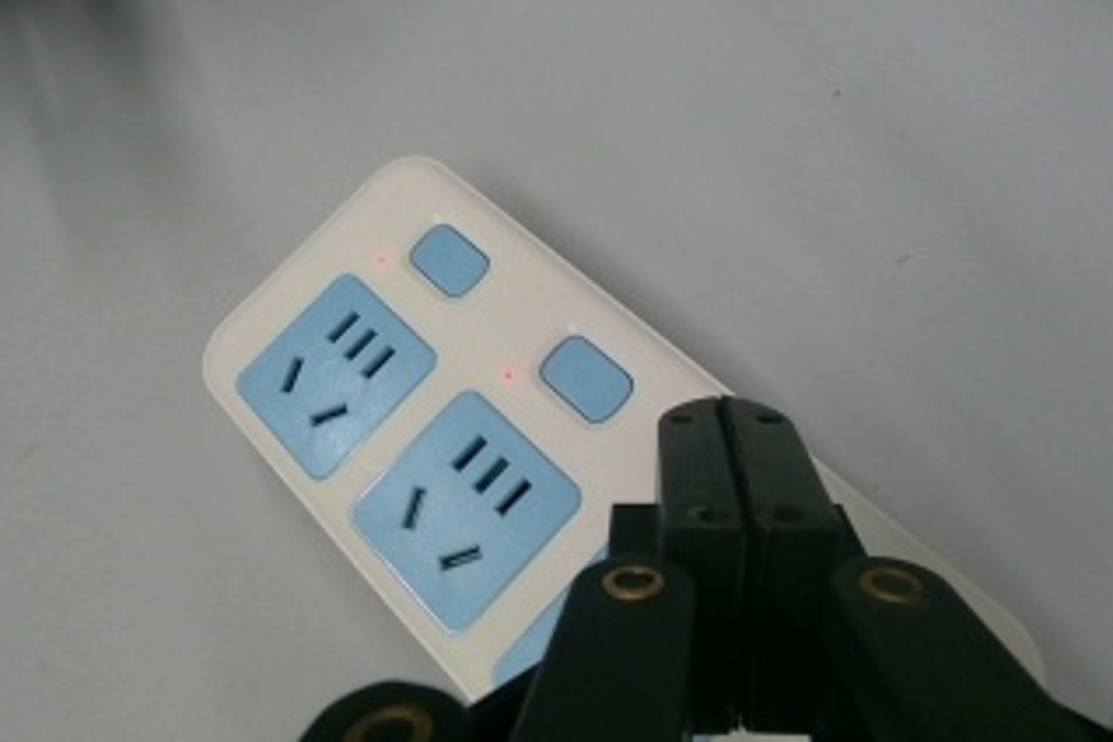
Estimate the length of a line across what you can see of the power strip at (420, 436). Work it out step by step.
True span ≈ 7.0 cm
Opposite edges: (337, 543), (560, 260)
Span in the image = √((560 - 337)² + (543 - 260)²) = 360 px
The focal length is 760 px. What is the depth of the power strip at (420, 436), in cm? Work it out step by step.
Distance from the camera = focal length · true span / span in the image = 760 · 7.0 / 360 = 14.8 cm
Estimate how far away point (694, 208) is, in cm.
18.5
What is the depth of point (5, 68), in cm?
26.2
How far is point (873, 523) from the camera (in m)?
0.107
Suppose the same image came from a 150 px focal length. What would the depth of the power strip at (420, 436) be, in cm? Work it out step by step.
Distance from the camera = focal length · true span / span in the image = 150 · 7.0 / 360 = 2.9 cm
